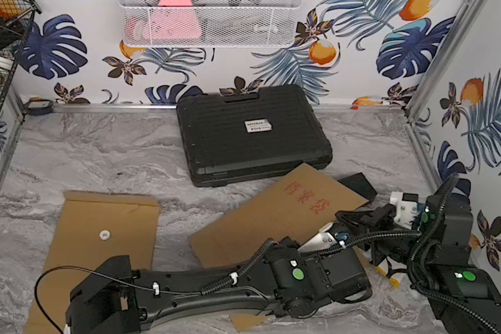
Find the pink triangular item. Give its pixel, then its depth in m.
(175, 14), 0.938 m
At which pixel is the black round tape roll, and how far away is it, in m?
(35, 106), 1.238 m
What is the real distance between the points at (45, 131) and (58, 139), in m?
0.052
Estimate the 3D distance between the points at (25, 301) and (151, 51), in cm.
69.3
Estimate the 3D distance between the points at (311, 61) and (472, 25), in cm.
38.3
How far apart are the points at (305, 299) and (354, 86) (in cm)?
86.9
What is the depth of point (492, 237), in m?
0.942
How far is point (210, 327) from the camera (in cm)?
85.0
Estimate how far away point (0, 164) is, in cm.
116.8
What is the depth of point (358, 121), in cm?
122.0
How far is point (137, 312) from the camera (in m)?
0.445
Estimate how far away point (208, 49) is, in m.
1.122
